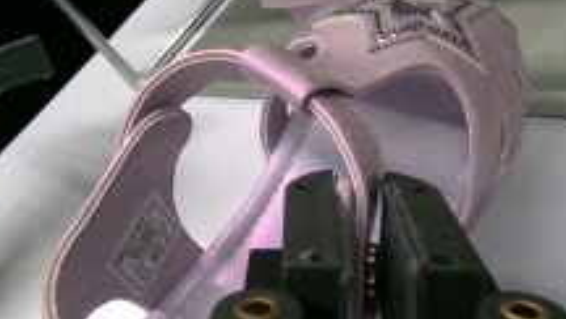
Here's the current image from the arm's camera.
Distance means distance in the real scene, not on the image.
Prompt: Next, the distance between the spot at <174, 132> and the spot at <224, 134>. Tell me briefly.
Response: Roughly 0.188m in a straight line.

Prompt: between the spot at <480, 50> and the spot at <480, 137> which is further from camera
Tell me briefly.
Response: The spot at <480, 50> sits farther back.

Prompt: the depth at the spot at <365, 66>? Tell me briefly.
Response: The depth is 0.145m.

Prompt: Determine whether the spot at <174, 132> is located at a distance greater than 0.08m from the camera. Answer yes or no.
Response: yes

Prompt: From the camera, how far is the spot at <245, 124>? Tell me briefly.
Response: I'd estimate 0.347m.

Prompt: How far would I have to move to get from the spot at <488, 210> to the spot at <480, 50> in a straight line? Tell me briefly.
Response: Approximately 0.067m.

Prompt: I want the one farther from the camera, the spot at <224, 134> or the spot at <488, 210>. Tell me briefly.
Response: The spot at <224, 134> is farther.

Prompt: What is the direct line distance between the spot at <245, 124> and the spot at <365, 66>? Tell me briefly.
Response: Looks like 0.207m.

